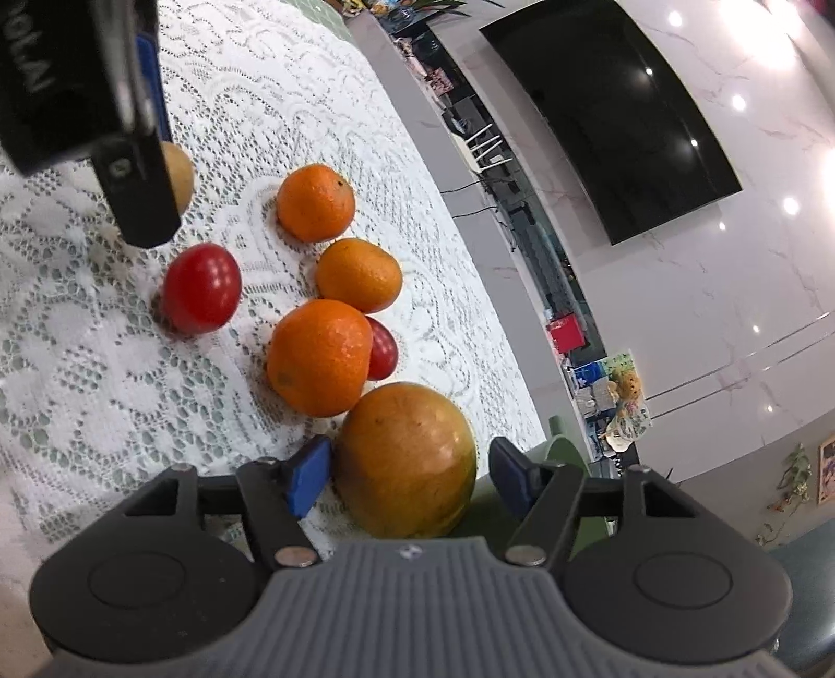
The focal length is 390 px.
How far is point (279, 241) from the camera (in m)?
0.19
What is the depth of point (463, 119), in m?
1.62
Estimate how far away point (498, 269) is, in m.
1.48
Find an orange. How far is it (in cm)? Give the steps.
Position in the image: (320, 347)
Endpoints: (311, 416), (325, 300)
Span in the image = sqrt((325 - 311)**2 + (416 - 300)**2) = 117 px
Actual span ~ 4.5 cm
Distance from the camera = focal length * actual span / span in the image = 390 * 4.5 / 117 = 15.0 cm
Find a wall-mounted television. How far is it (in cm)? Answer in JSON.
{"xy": [633, 133], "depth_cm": 125.6}
